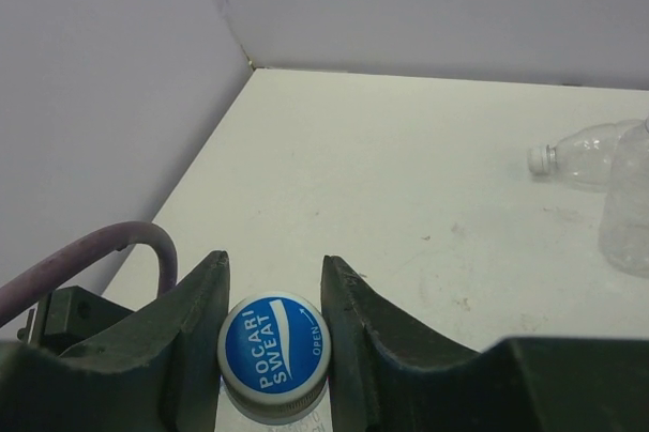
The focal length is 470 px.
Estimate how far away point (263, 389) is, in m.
0.107
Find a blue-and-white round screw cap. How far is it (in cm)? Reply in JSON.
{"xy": [272, 338], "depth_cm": 11.4}
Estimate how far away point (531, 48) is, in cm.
62.1
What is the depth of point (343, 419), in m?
0.098
